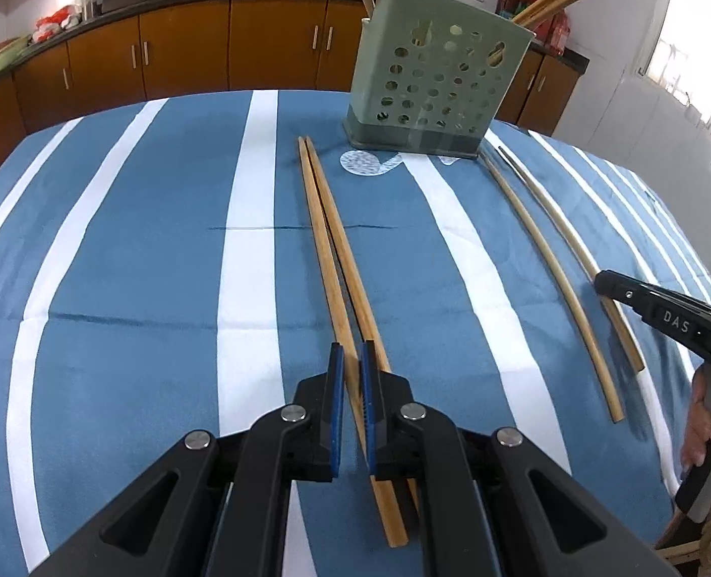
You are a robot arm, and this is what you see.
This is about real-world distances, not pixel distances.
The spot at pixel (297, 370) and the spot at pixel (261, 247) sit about 7.1 cm from each other.
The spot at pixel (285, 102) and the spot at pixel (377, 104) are 12.1 cm apart.
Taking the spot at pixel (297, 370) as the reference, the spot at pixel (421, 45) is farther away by 4.0 cm.
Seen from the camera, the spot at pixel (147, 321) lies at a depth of 12.4 cm.
